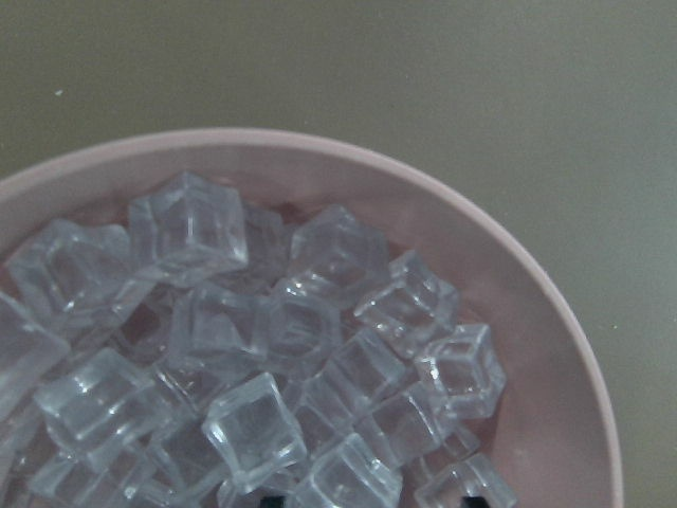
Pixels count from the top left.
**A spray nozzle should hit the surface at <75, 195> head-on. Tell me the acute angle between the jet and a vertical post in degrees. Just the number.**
80

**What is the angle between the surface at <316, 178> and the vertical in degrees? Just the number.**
12

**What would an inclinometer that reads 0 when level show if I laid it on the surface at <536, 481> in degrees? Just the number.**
77

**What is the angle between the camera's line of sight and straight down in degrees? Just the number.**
17

